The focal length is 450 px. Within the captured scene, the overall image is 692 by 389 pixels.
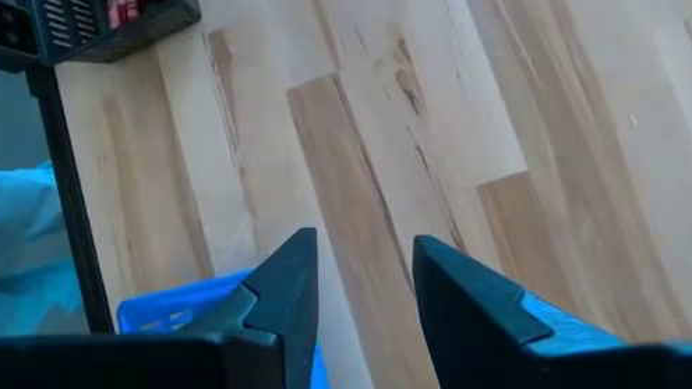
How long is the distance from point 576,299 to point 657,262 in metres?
0.048

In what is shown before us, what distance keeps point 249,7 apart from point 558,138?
0.742ft

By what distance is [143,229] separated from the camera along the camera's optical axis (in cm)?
33.6

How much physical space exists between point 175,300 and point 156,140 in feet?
0.423

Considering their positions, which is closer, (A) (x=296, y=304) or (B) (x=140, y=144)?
(A) (x=296, y=304)

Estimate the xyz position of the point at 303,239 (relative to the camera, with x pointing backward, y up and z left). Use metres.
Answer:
(-0.101, -0.010, 0.009)

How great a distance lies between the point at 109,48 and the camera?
312mm

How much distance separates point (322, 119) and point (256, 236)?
93mm

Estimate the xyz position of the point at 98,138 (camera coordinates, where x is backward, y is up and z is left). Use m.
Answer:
(-0.346, 0.044, 0.194)

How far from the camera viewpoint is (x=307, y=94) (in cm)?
30.7

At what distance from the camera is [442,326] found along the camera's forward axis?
0.088 metres

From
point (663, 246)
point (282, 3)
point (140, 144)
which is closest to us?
point (663, 246)

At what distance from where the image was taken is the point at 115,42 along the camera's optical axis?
0.998 feet

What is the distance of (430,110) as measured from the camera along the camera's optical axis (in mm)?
288

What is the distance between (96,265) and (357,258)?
0.677 ft

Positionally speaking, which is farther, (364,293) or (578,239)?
(364,293)

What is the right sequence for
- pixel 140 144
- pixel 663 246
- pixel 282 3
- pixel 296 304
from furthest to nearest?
pixel 140 144 > pixel 282 3 > pixel 663 246 > pixel 296 304

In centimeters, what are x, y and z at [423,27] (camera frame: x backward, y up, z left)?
(-28.9, 10.9, -5.0)

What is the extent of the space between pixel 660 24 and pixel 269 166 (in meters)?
0.253

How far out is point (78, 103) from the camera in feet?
1.152

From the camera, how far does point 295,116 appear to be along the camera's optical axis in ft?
1.014

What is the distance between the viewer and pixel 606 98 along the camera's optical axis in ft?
0.868

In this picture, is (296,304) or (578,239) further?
(578,239)
